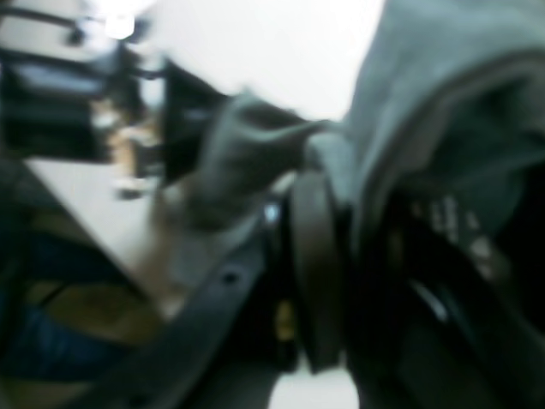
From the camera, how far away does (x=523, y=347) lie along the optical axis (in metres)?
0.061

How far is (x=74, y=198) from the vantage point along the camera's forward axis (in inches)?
18.21

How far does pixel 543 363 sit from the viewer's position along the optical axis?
58mm

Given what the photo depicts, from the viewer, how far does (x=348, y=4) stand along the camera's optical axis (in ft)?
1.036

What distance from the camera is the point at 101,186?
438 mm

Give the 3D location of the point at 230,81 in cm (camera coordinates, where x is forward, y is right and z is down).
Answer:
(36.1, -2.8, -8.9)

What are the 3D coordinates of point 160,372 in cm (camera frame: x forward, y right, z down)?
(6.5, -1.5, 2.3)

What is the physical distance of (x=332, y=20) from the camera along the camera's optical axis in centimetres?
32.0

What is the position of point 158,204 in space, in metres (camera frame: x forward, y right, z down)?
(0.385, -0.085, 0.001)

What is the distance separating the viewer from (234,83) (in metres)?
0.359

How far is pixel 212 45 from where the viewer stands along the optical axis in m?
0.379

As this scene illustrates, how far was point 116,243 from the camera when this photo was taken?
0.412 meters
